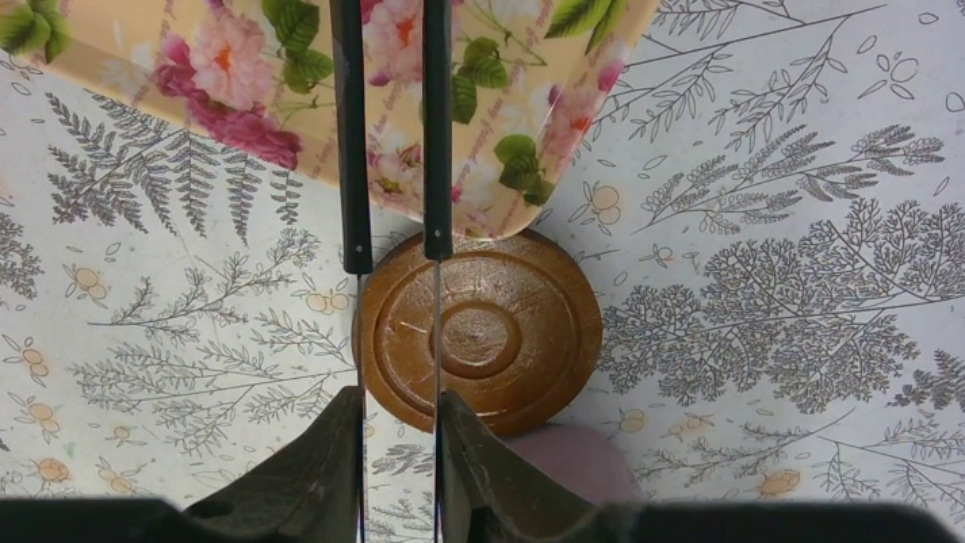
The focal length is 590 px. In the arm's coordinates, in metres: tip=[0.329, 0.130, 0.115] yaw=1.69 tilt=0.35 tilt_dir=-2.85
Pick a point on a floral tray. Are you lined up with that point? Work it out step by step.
Floral tray: pixel (217, 60)
Spot straight below the gripper: (417, 247)
Error right in the image ~ -0.072 m
Error up in the image ~ 0.068 m
Image right, in the arm's axes = (cos(yaw), sin(yaw)) = (cos(1.69), sin(1.69)) = (-0.119, 0.993)
Image up, in the arm's axes = (-sin(yaw), cos(yaw)) = (-0.993, -0.119)
Move = error right * image right + error up * image up = -0.072 * (-0.119, 0.993) + 0.068 * (-0.993, -0.119) = (-0.059, -0.080) m
New position = tip + move = (0.329, 0.130) + (-0.059, -0.080) = (0.270, 0.050) m
Distance to move = sqrt((-0.059)**2 + (-0.080)**2) = 0.099 m
Lined up (within 0.02 m)? 0.099 >= 0.02, so no
